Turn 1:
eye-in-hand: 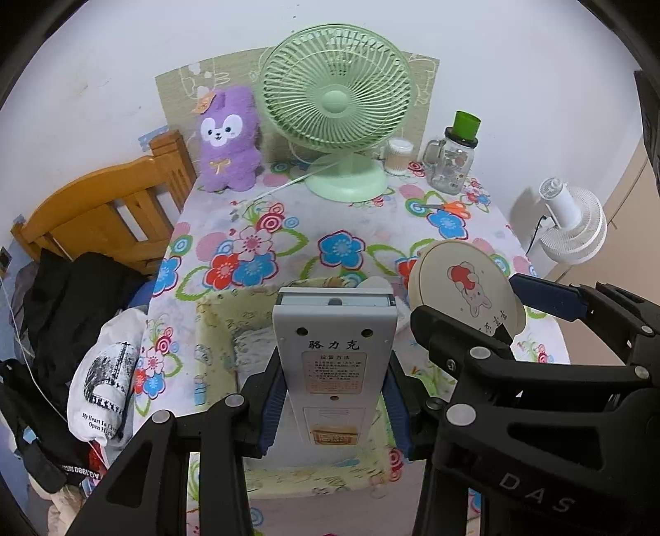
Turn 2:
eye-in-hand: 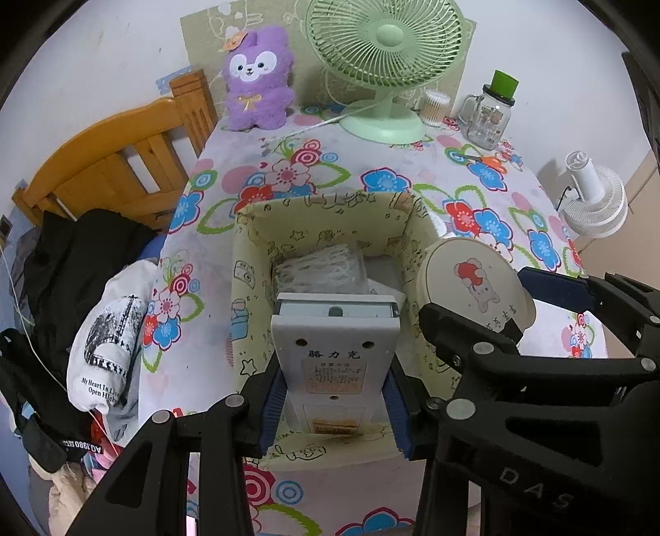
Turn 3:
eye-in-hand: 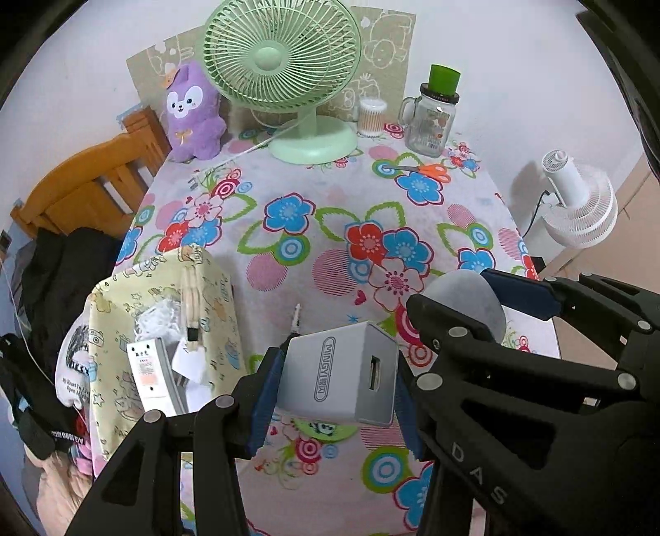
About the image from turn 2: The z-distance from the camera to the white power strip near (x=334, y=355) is 90 millimeters.
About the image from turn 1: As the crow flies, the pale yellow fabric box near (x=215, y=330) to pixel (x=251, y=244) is 201 millimeters.
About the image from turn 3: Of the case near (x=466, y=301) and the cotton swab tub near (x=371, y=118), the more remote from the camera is the cotton swab tub.
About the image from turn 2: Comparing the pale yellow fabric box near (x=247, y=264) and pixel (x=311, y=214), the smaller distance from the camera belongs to the pale yellow fabric box near (x=247, y=264).
